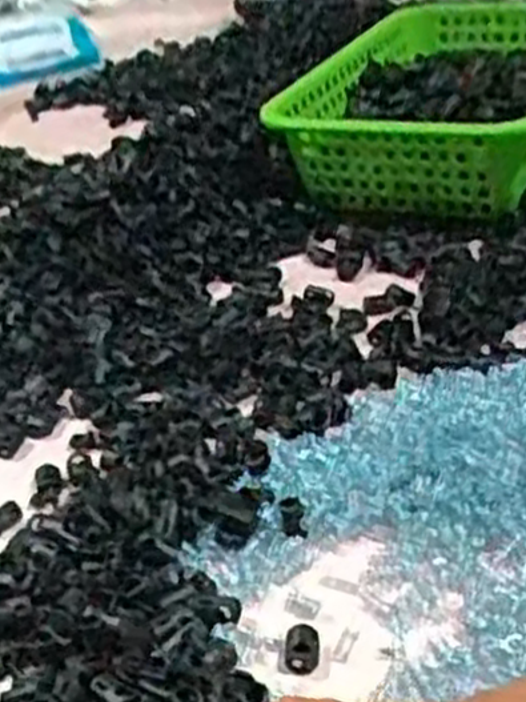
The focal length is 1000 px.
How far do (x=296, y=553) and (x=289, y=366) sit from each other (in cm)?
15.7

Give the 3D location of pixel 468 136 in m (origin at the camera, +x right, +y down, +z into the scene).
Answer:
(0.133, -0.135, 0.667)

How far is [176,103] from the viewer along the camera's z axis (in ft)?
3.306

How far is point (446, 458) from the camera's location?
0.466 metres

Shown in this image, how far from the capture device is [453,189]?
0.705 meters

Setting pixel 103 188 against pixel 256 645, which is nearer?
pixel 256 645

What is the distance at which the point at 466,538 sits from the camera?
0.438 metres

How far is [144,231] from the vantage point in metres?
0.715

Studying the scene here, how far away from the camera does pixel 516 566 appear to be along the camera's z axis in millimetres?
420

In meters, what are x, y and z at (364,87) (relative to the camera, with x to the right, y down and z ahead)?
(0.080, -0.201, 0.818)

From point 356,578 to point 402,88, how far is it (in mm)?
480

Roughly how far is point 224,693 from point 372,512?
0.122 metres

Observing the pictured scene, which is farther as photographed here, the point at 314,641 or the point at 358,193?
the point at 358,193

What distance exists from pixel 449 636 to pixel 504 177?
0.385 meters

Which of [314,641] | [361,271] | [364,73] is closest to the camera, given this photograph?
[314,641]

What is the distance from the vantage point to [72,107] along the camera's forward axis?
1090 mm

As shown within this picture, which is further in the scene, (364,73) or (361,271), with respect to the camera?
(364,73)

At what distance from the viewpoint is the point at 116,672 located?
1.260 ft

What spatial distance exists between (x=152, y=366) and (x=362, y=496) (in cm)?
18.0

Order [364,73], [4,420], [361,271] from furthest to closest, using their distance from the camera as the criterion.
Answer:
[364,73] > [361,271] > [4,420]

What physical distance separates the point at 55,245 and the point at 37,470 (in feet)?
0.678

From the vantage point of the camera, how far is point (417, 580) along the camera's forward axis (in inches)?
16.82

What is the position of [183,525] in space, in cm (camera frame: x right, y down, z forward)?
(-3.7, 8.1, 45.9)
